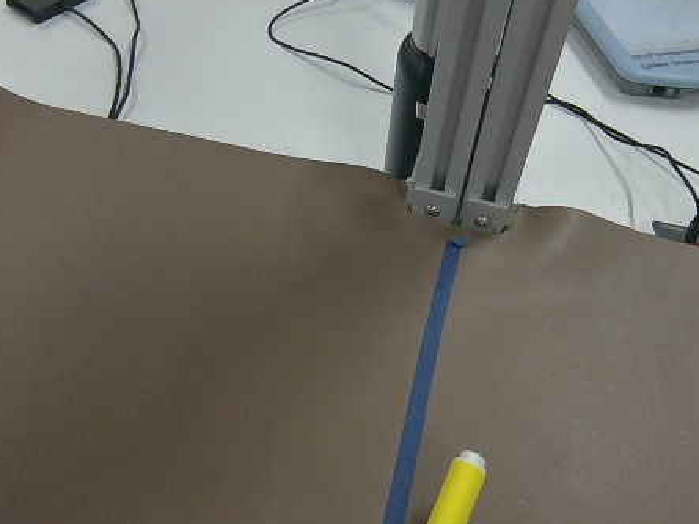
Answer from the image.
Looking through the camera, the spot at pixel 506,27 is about 36 cm away.
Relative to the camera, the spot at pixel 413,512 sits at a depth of 35 cm.
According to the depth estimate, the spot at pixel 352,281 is 43 cm from the camera.
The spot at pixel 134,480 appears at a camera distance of 35 cm.
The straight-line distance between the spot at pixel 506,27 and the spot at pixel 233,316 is 21 cm.
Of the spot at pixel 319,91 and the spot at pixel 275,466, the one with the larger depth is the spot at pixel 319,91.
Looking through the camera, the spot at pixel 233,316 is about 41 cm away.
